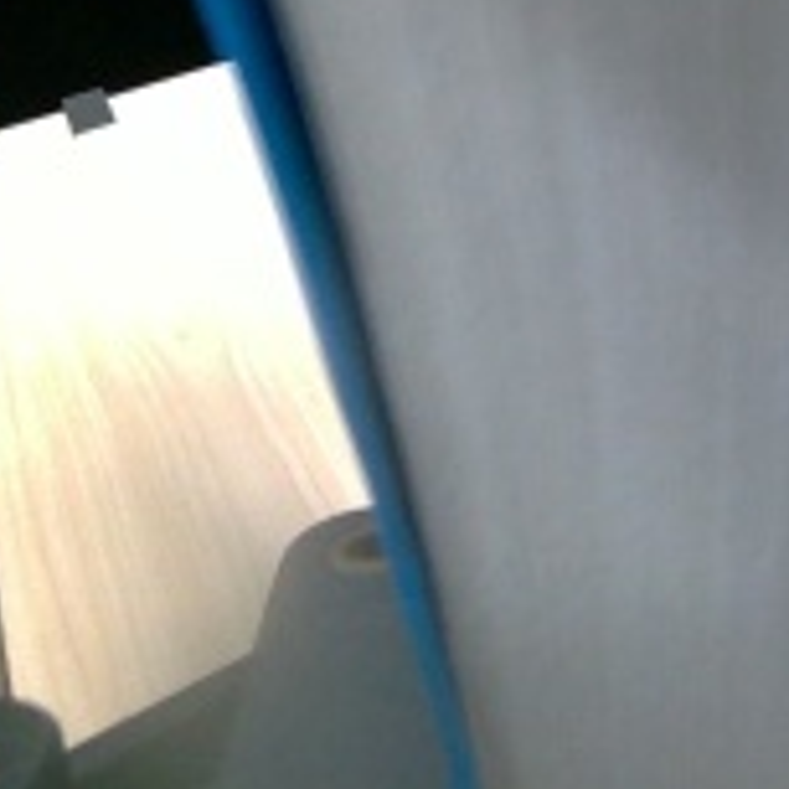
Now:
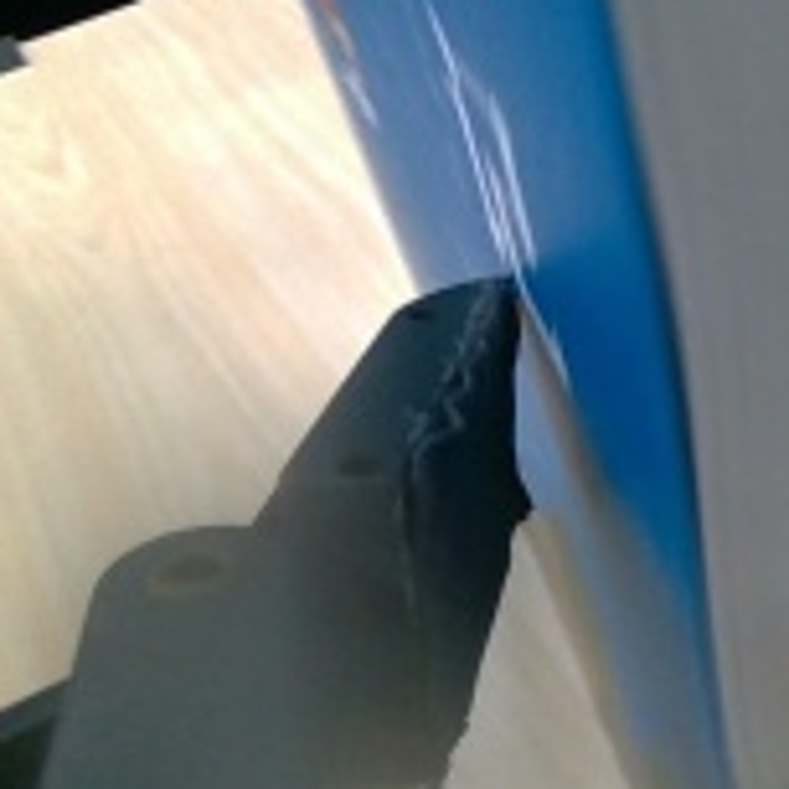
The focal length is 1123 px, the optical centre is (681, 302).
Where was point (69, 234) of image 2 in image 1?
[158, 321]
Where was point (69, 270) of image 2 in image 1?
[158, 361]
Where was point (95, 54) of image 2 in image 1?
[184, 119]
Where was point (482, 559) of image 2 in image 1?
on the gripper
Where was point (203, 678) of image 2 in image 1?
on the gripper
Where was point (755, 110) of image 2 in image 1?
out of view
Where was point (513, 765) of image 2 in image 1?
out of view
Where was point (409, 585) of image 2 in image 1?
on the gripper
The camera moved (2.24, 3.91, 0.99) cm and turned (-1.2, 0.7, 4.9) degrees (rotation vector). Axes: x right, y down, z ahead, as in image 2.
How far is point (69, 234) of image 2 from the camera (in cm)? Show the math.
In image 1: (158, 321)
Lens distortion: small
With the camera's turn undone = (158, 321) rotated by (1.2, -0.7, -4.9) degrees = (144, 343)
Parallax in y = 343 - 234 = 109 px
Pixels from centre = 343 - 302 = 41 px
Depth = (focal length * move down - pixels from centre * move ahead) / parallax = (1123 * 3.91 - 41 * 0.99) / 109 = (4390.93 - 40.59) / 109 = 4350.34 / 109 = 39.9 cm
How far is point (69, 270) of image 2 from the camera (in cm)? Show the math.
In image 1: (158, 361)
Lens distortion: small
With the camera's turn undone = (158, 361) rotated by (1.2, -0.7, -4.9) degrees = (148, 383)
Parallax in y = 383 - 270 = 113 px
Pixels from centre = 383 - 302 = 81 px
Depth = (focal length * move down - pixels from centre * move ahead) / parallax = (1123 * 3.91 - 81 * 0.99) / 113 = (4390.93 - 80.19) / 113 = 4310.74 / 113 = 38.1 cm
